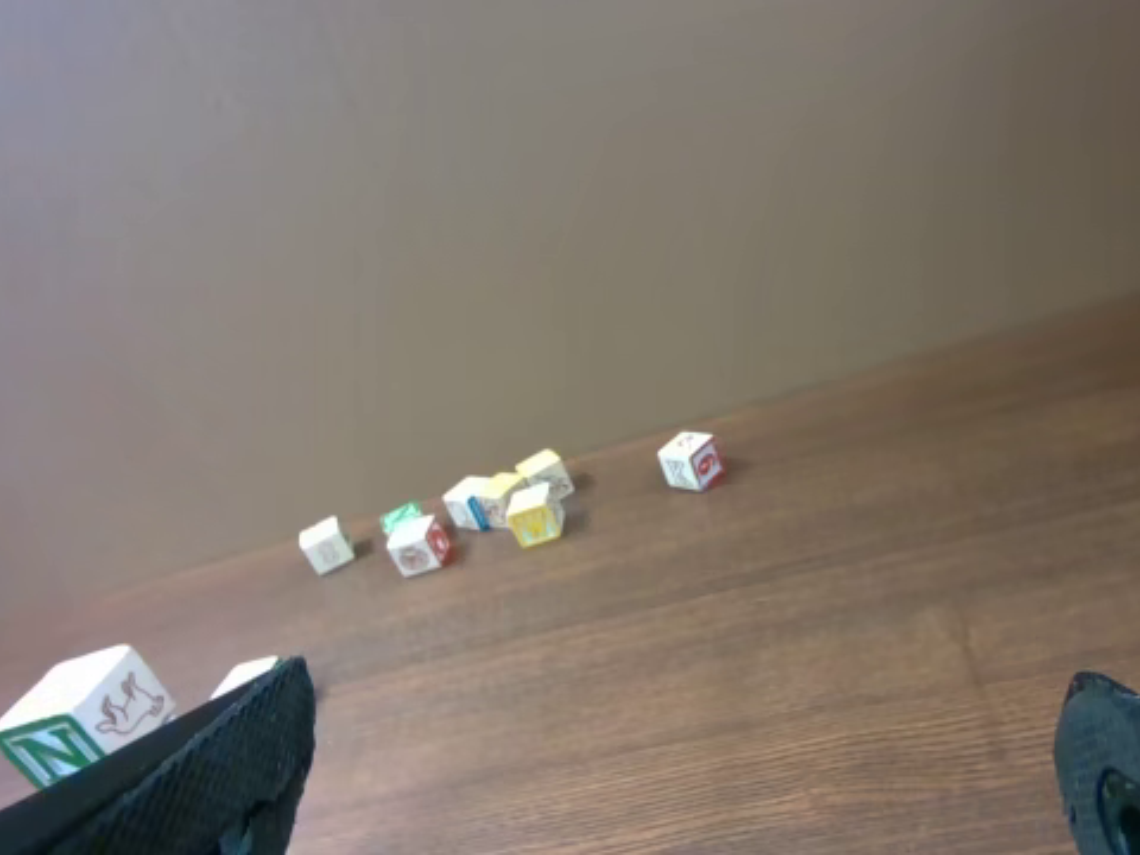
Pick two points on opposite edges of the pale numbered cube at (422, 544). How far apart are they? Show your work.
Physical span ≈ 4.0 cm
Edge pixels: (389, 554), (446, 537)
Span in pixels = √((446 − 389)² + (554 − 537)²) = 59 px
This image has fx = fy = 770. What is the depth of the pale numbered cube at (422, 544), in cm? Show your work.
Distance from the camera = focal length × physical span / span in pixels = 770 × 4.0 / 59 = 52.2 cm
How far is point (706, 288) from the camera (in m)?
0.607
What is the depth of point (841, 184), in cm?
57.1
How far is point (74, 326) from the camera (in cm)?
62.3
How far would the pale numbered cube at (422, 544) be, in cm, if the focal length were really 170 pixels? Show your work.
Distance from the camera = focal length × physical span / span in pixels = 170 × 4.0 / 59 = 11.5 cm
